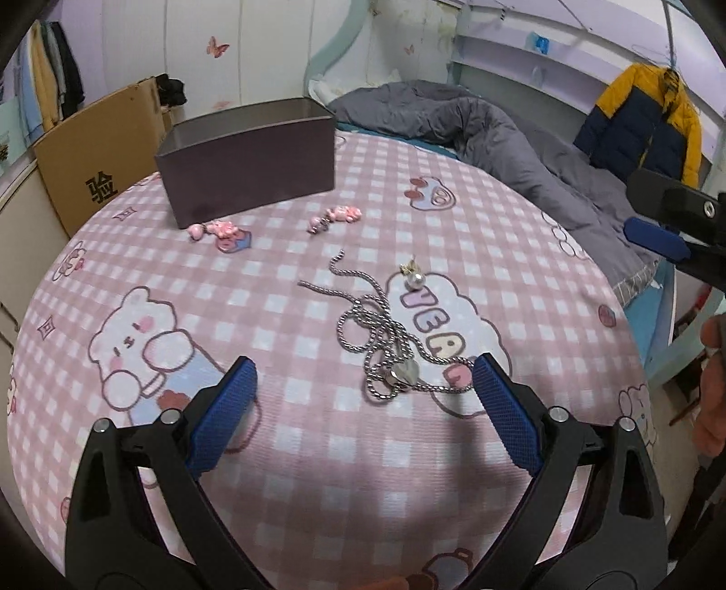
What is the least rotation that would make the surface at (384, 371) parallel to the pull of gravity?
89°
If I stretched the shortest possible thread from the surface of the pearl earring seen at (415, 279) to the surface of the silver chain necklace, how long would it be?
17 mm
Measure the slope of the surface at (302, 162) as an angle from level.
90°
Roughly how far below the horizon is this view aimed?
52°
